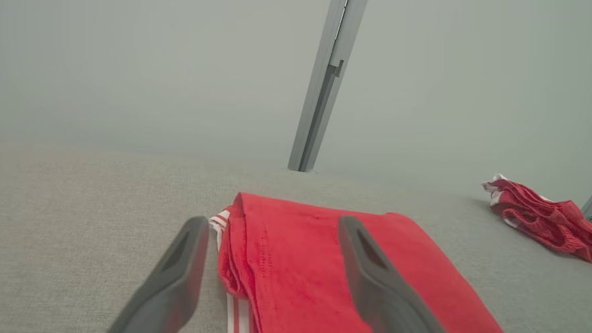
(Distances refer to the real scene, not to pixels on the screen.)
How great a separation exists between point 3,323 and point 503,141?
1031 mm

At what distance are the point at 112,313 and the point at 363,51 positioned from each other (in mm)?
674

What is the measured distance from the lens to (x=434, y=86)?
783 millimetres

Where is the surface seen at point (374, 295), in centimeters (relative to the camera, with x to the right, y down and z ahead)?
(1.9, 3.0, 7.5)

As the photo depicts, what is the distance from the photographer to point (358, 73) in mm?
735

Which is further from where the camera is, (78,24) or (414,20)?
(414,20)

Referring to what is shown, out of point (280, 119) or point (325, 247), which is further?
point (280, 119)

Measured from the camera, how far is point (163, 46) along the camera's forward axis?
2.000 feet

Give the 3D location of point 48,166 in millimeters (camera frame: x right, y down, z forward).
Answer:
(-267, -1, 337)

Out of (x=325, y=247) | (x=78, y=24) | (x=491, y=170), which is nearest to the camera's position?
(x=325, y=247)

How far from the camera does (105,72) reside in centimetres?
60.1

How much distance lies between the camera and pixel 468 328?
22.6 cm

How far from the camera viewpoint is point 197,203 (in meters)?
0.328

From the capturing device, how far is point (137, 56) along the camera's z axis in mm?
605

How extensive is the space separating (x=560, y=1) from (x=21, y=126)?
1163 millimetres

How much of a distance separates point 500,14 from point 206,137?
2.249 ft

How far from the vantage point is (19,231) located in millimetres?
235

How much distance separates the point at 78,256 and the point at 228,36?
0.509 m

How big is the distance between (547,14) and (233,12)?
2.283 feet

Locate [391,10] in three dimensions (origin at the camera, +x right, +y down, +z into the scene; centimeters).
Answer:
(19.2, -31.3, 69.5)

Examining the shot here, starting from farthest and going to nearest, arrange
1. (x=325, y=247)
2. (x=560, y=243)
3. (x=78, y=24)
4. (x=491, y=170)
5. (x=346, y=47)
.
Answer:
1. (x=491, y=170)
2. (x=346, y=47)
3. (x=78, y=24)
4. (x=560, y=243)
5. (x=325, y=247)

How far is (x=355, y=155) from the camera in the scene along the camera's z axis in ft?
2.674

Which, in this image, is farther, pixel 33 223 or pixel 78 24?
pixel 78 24
